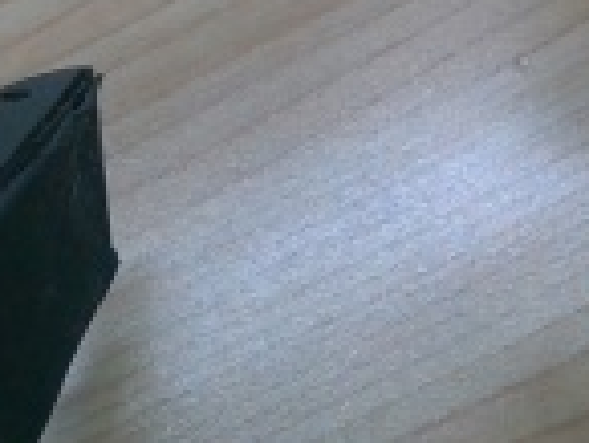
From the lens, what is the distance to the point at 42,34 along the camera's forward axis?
137mm

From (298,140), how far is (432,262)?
27 millimetres

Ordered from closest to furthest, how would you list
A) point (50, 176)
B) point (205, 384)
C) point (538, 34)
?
1. point (50, 176)
2. point (205, 384)
3. point (538, 34)

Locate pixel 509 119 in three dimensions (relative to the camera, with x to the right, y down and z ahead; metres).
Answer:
(0.034, -0.016, 0.135)

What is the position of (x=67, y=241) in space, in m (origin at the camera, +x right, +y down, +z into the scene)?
(-0.022, 0.002, 0.087)

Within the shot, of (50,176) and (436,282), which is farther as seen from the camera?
(436,282)

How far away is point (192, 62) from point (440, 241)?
0.154ft

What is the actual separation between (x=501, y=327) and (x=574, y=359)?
11 millimetres

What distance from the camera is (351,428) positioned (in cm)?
11.6

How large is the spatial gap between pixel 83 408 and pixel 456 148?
64 millimetres

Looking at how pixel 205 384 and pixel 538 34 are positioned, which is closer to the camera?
pixel 205 384

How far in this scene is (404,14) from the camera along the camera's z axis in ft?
0.466

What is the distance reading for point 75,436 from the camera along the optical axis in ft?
0.374

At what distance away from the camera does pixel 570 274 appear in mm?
125

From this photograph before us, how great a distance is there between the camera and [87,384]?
117 millimetres

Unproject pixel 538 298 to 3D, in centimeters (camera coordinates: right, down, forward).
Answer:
(3.4, 1.1, 12.4)

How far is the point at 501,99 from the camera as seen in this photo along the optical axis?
136mm

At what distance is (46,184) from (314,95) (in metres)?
0.063

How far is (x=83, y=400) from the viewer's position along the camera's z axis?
0.116m

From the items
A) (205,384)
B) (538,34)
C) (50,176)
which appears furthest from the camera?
(538,34)

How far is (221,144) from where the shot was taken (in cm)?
13.1

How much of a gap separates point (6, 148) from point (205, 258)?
0.161ft
